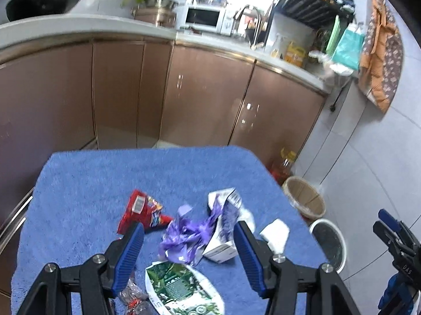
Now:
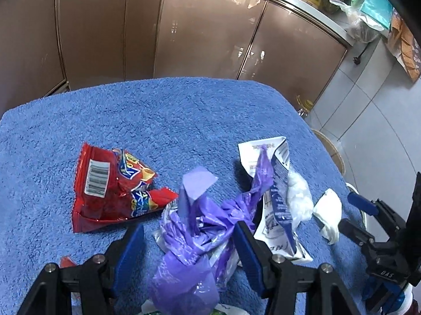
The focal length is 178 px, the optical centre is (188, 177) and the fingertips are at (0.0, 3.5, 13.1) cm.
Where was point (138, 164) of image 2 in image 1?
[154, 201]
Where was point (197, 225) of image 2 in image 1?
[183, 229]
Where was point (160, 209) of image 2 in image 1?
[165, 224]
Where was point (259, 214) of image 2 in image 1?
[214, 229]
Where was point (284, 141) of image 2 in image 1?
[234, 190]
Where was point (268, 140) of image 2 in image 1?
[225, 190]
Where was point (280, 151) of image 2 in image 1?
[232, 196]
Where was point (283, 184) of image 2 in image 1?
[234, 215]
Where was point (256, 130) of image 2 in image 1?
[226, 184]
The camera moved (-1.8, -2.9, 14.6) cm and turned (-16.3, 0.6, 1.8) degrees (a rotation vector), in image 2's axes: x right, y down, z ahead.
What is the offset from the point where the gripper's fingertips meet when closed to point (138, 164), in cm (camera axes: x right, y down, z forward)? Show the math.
In image 1: (154, 201)
Lens distortion: small
Corrected for the turn = (154, 201) rotated by (16.3, -0.6, -1.8) degrees = (152, 151)
Disparity in x = 152 - 138 = 14 px
Pixels from centre = 152 - 188 = -36 px
Depth = (focal length × move right - pixels from centre × move ahead) / disparity = (178 × (-1.8) - (-36) × 14.6) / 14 = (-320.4 - (-525.6)) / 14 = 205.2 / 14 = 14.7 cm
Right of the camera ≈ -4.3 cm
Down from the camera ≈ -1.1 cm
From the fingertips = (right, down, depth) - fingertips = (-4.3, -1.1, 14.7) - (0.0, 3.5, 13.1) = (-4.3, -4.6, 1.6) cm
Between the fingers? no
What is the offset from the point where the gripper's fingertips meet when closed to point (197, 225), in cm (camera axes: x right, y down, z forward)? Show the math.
In image 1: (183, 229)
Lens distortion: small
Corrected for the turn = (183, 229) rotated by (16.3, -0.6, -1.8) degrees = (182, 177)
Disparity in y = 177 - 225 = -48 px
Pixels from centre = 177 - 177 = 0 px
Depth = (focal length × move down - pixels from centre × move ahead) / disparity = (178 × (-2.9) - 0 × 14.6) / (-48) = (-516.2 - 0) / (-48) = -516.2 / (-48) = 10.8 cm
Right of the camera = (x - centre x) × depth / focal length = (197 - 188) × 10.8 / 178 = 0.5 cm
Down from the camera = (y - centre y) × depth / focal length = (225 - 177) × 10.8 / 178 = 2.9 cm
From the fingertips = (right, down, depth) - fingertips = (0.5, 2.9, 10.8) - (0.0, 3.5, 13.1) = (0.5, -0.6, -2.3) cm
Between the fingers? maybe
